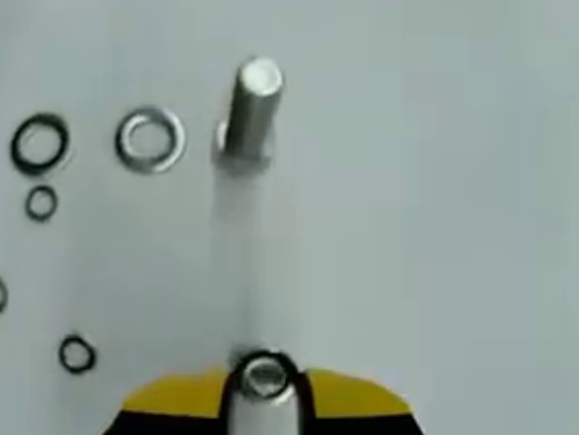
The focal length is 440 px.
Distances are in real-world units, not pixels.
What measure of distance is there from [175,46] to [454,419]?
253mm

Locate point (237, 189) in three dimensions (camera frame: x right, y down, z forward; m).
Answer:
(-0.025, -0.013, 0.208)

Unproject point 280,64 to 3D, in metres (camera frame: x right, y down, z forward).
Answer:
(-0.004, -0.084, 0.231)

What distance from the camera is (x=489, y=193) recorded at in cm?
23.8

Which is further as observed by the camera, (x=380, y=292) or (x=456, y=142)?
(x=456, y=142)

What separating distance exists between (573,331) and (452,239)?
0.373 feet

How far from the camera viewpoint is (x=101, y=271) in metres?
0.186

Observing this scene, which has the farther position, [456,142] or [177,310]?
[456,142]

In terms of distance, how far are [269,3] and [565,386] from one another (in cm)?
30.3

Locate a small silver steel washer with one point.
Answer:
[265,378]

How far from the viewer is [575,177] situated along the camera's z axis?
25.9 centimetres

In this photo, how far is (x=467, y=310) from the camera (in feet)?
0.715

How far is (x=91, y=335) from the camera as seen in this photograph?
7.02 inches

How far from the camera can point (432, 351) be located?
0.209 meters

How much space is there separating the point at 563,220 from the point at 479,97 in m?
0.099

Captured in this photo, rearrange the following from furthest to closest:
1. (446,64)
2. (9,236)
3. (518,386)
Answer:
1. (446,64)
2. (518,386)
3. (9,236)

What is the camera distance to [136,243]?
19.3 centimetres

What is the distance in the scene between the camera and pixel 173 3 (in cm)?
22.8
